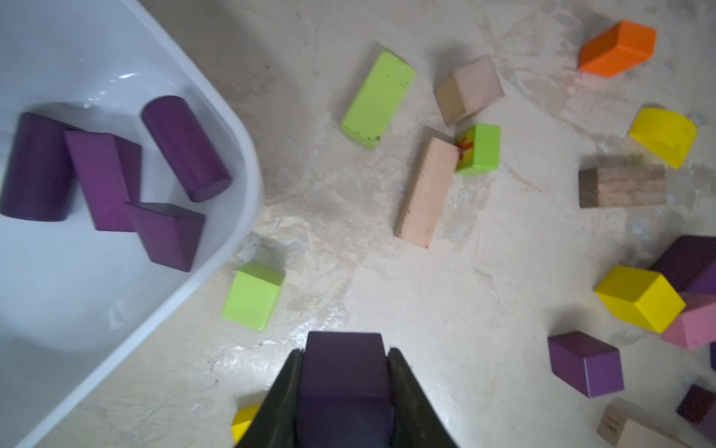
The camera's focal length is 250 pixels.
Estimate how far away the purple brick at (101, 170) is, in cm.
16.2
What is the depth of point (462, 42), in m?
0.200
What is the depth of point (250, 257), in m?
0.189
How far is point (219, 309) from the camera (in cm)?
18.7
